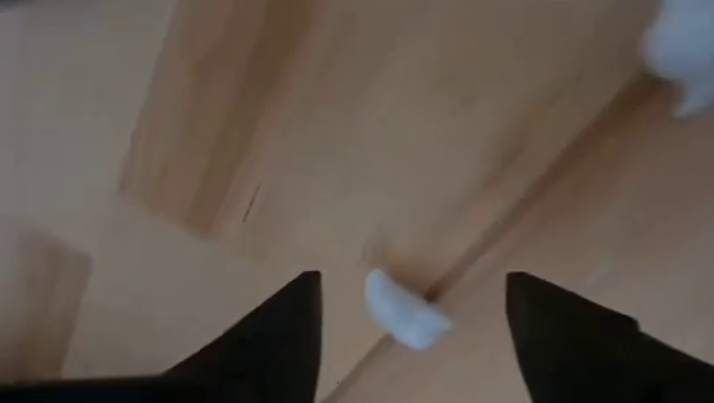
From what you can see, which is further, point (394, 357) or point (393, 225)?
point (394, 357)

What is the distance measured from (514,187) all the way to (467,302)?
0.043m

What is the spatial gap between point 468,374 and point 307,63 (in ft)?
0.390

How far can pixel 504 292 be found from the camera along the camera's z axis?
0.454ft

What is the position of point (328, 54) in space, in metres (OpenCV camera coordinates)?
(-0.006, -0.033, 0.106)

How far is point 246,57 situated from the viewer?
109mm

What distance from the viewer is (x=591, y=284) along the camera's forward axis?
132 millimetres

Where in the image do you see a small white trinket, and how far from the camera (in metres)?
(407, 312), 0.144 metres

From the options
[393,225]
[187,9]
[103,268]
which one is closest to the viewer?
[187,9]

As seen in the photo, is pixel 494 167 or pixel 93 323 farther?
pixel 93 323

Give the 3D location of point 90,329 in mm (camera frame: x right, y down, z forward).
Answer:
(-97, 47, 176)

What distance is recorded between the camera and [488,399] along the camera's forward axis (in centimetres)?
16.9

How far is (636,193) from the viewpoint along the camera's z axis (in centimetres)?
11.4

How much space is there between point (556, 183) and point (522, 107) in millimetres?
23

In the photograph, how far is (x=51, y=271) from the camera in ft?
0.527

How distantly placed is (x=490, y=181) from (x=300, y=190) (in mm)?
50

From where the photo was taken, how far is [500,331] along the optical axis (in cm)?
14.8

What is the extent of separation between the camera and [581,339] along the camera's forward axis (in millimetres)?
72
